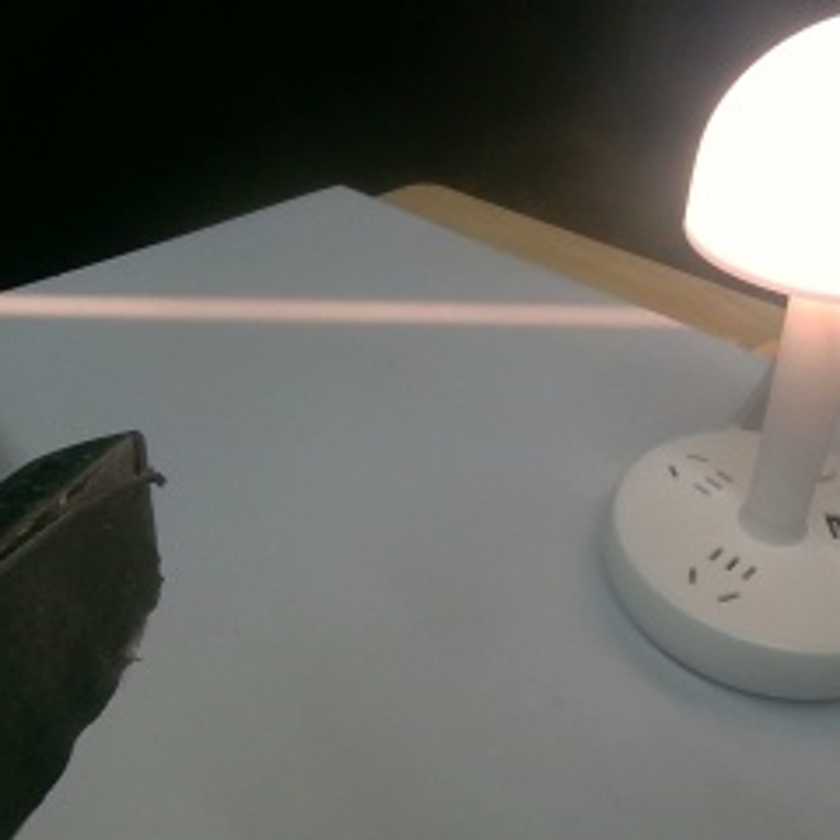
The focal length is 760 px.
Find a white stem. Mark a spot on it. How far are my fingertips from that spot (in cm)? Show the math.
Where the fingertips would meet: at (507, 463), depth: about 11.2 cm
White stem: at (827, 327), depth: about 22.0 cm
Forward = object depth - fingertip depth = 22.0 - 11.2 = 10.8 cm
Right of the fingertips: about 10.2 cm
Down from the fingertips: about -3.3 cm
Total distance = sqrt(forward^2 + right^2 + down^2) = sqrt(10.8^2 + 10.2^2 + (-3.3)^2) = 15.2 cm
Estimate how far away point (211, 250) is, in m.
0.572
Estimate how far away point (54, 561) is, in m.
0.070
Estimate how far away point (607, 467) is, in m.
0.353
